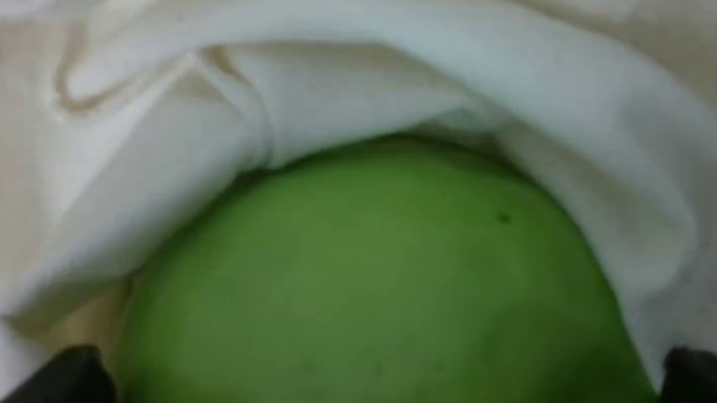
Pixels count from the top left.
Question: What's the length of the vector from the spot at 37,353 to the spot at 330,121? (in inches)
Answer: 2.0 in

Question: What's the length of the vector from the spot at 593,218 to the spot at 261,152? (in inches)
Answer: 1.7 in

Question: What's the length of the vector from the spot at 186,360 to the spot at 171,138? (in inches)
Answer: 1.1 in

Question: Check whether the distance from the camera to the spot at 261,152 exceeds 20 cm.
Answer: No.

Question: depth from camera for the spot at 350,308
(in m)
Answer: Roughly 0.105 m from the viewpoint.

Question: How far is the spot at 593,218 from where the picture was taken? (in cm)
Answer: About 11.8 cm.

